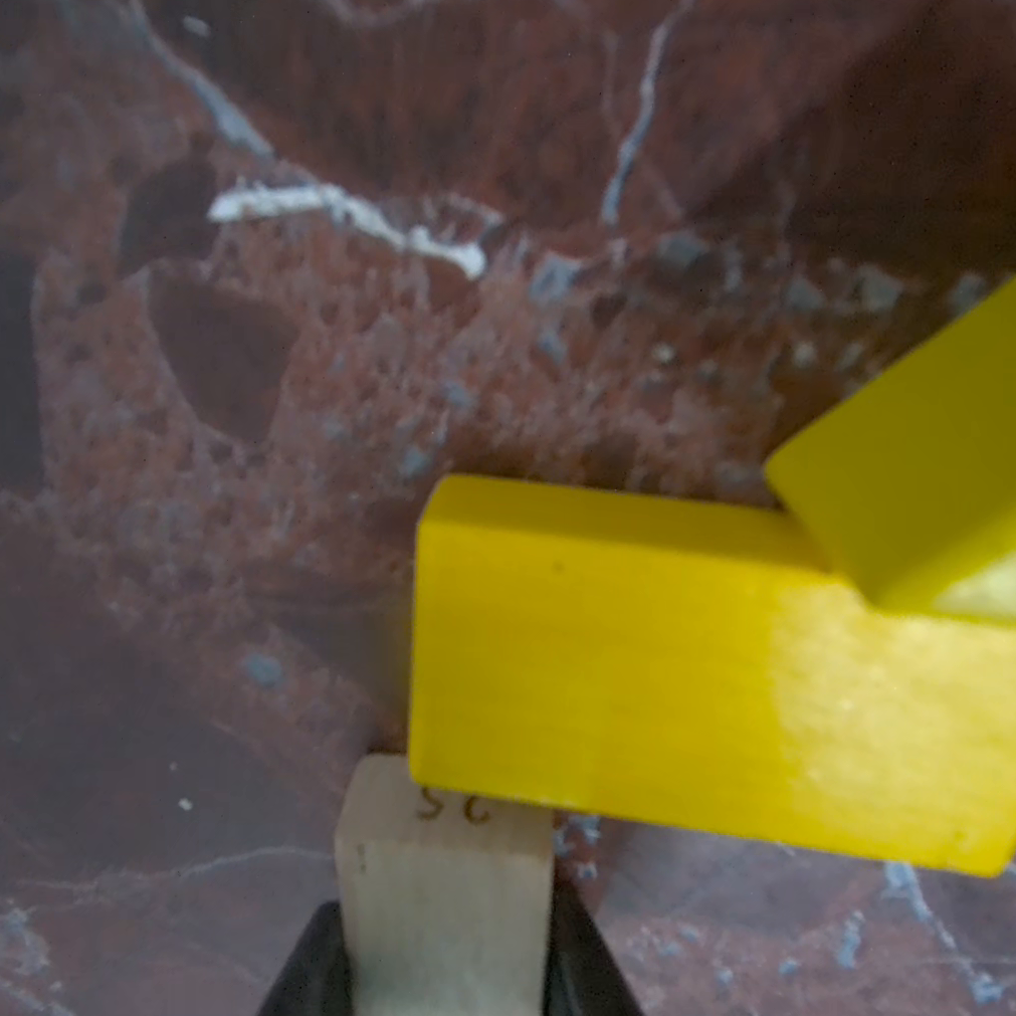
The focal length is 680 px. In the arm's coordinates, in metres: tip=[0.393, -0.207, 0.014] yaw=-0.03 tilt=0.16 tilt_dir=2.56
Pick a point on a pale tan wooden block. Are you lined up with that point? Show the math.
Pale tan wooden block: at (445, 999)
Where the gripper would land: (454, 937)
Gap right in the picture ≈ 0.000 m
Gap up in the picture ≈ 0.002 m
Picture right, in the arm's axes = (cos(yaw), sin(yaw)) = (cos(-0.03), sin(-0.03)) = (1.000, -0.030)
Picture up, in the arm's axes = (-sin(yaw), cos(yaw)) = (0.030, 1.000)
Move = gap right × picture right + gap up × picture up = 0.000 × (1.000, -0.030) + 0.002 × (0.030, 1.000) = (0.000, 0.002) m
New position = tip + move = (0.393, -0.207) + (0.000, 0.002) = (0.393, -0.205) m
Distance to move = √(0.000² + 0.002²) = 0.002 m
Lined up (within 0.02 m)? 0.002 < 0.02, so yes
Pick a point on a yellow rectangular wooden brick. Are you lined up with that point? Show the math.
Yellow rectangular wooden brick: at (724, 685)
Where the gripper would land: (454, 937)
Gap right in the picture ≈ 0.027 m
Gap up in the picture ≈ 0.049 m
Picture right, in the arm's axes = (cos(yaw), sin(yaw)) = (cos(-0.03), sin(-0.03)) = (1.000, -0.030)
Picture up, in the arm's axes = (-sin(yaw), cos(yaw)) = (0.030, 1.000)
Move = gap right × picture right + gap up × picture up = 0.027 × (1.000, -0.030) + 0.049 × (0.030, 1.000) = (0.028, 0.048) m
New position = tip + move = (0.393, -0.207) + (0.028, 0.048) = (0.421, -0.159) m
Distance to move = √(0.028² + 0.048²) = 0.056 m
Lined up (within 0.02 m)? 0.056 ≥ 0.02, so no
